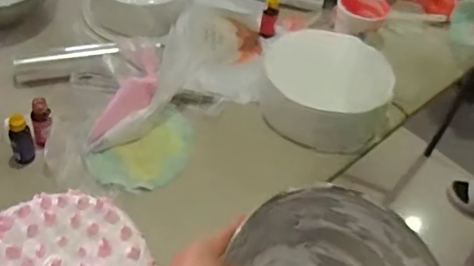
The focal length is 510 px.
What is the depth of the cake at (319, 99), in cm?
83.2
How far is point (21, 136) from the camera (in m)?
0.723
